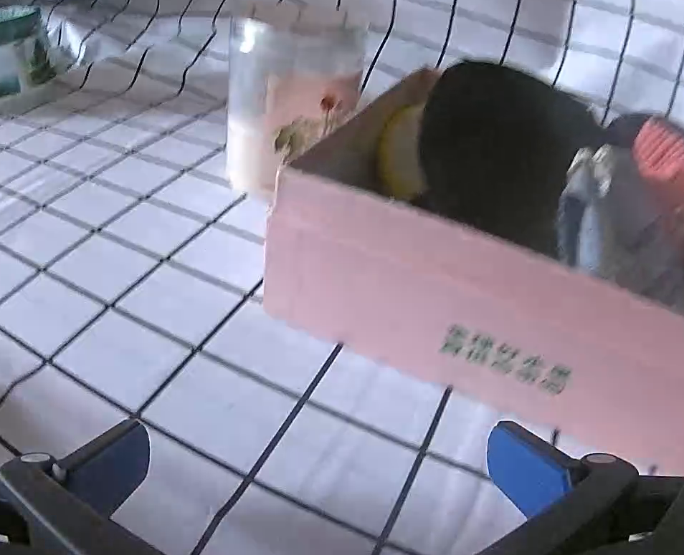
camera-to-grey plush at (617, 224) distance (centimeters): 19
depth reading for pixel (471, 366) (centimeters): 19
closer to camera (the cloth at (93, 261) vs the pink cardboard box at (516, 309)): pink cardboard box
pixel (168, 298) depth (centimeters): 22
measured depth of pixel (253, 378) (centimeters): 20
range to pixel (205, 443) (centimeters): 17
